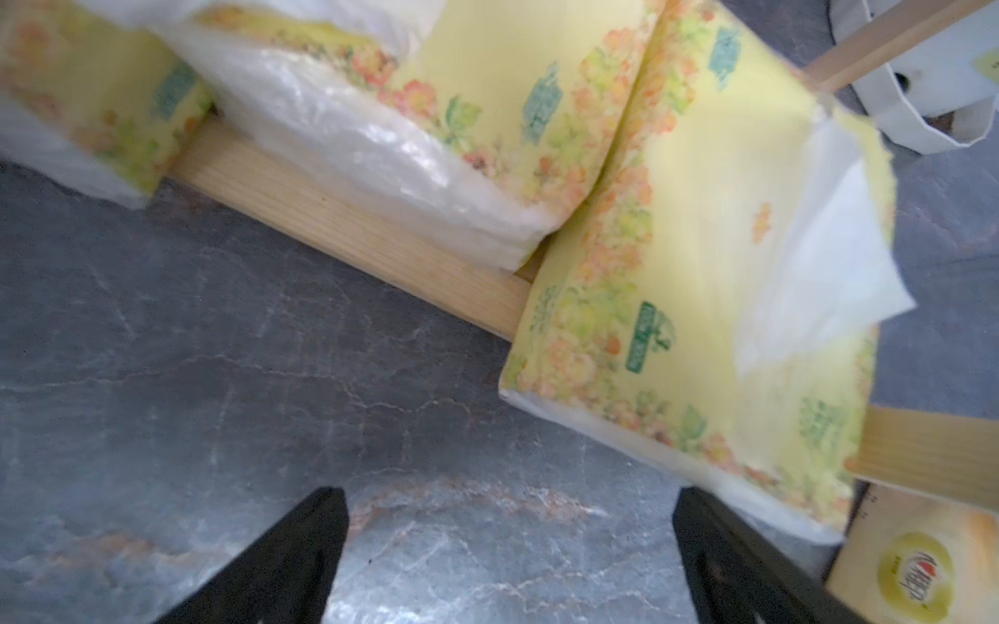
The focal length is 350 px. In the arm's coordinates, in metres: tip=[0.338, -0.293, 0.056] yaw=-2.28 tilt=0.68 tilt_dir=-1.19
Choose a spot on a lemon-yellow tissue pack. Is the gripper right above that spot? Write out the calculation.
Lemon-yellow tissue pack: at (703, 259)
Going straight down, the gripper lands at: (466, 463)
Error right in the image ≈ 0.044 m
Error up in the image ≈ 0.061 m
Image right, in the arm's axes = (cos(yaw), sin(yaw)) = (cos(-2.28), sin(-2.28)) = (-0.651, -0.759)
Image up, in the arm's axes = (-sin(yaw), cos(yaw)) = (0.759, -0.651)
Move = error right × image right + error up × image up = 0.044 × (-0.651, -0.759) + 0.061 × (0.759, -0.651) = (0.018, -0.073) m
New position = tip + move = (0.338, -0.293) + (0.018, -0.073) = (0.356, -0.366) m
Distance to move = √(0.018² + (-0.073)²) = 0.075 m
Lined up (within 0.02 m)? 0.075 ≥ 0.02, so no
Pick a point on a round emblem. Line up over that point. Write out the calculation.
Round emblem: at (914, 575)
Going straight down, the gripper lands at: (466, 463)
Error right in the image ≈ 0.211 m
Error up in the image ≈ -0.060 m
Image right, in the arm's axes = (cos(yaw), sin(yaw)) = (cos(-2.28), sin(-2.28)) = (-0.651, -0.759)
Image up, in the arm's axes = (-sin(yaw), cos(yaw)) = (0.759, -0.651)
Move = error right × image right + error up × image up = 0.211 × (-0.651, -0.759) + (-0.060) × (0.759, -0.651) = (-0.183, -0.121) m
New position = tip + move = (0.338, -0.293) + (-0.183, -0.121) = (0.155, -0.414) m
Distance to move = √((-0.183)² + (-0.121)²) = 0.219 m
Already lined up (within 0.02 m)? 0.219 ≥ 0.02, so no
